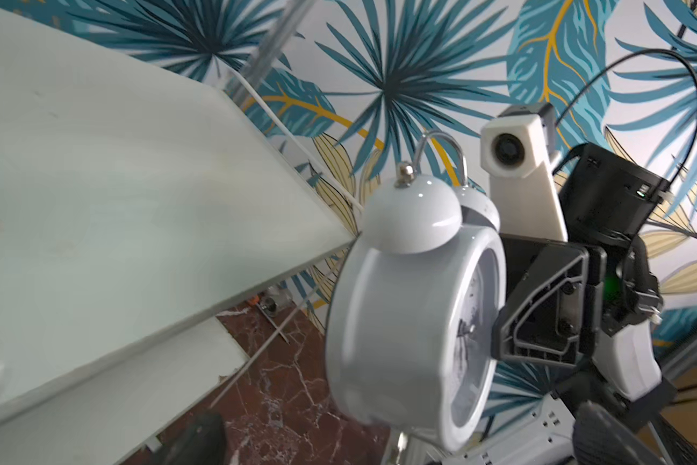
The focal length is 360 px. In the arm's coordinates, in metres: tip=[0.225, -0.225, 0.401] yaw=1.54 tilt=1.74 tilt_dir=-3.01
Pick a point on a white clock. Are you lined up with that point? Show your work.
White clock: at (423, 277)
Where the gripper would land if lowered straight down: below the image
Error right in the image ≈ -0.009 m
Error up in the image ≈ 0.036 m
Image right, in the arm's axes = (cos(yaw), sin(yaw)) = (cos(1.54), sin(1.54)) = (0.031, 1.000)
Image up, in the arm's axes = (-sin(yaw), cos(yaw)) = (-1.000, 0.031)
Move = error right × image right + error up × image up = -0.009 × (0.031, 1.000) + 0.036 × (-1.000, 0.031) = (-0.036, -0.008) m
Target = tip + move = (0.225, -0.225) + (-0.036, -0.008) = (0.189, -0.233) m
Length of the move = √((-0.036)² + (-0.008)²) = 0.037 m
Lined up (within 0.02 m)? 0.037 ≥ 0.02, so no
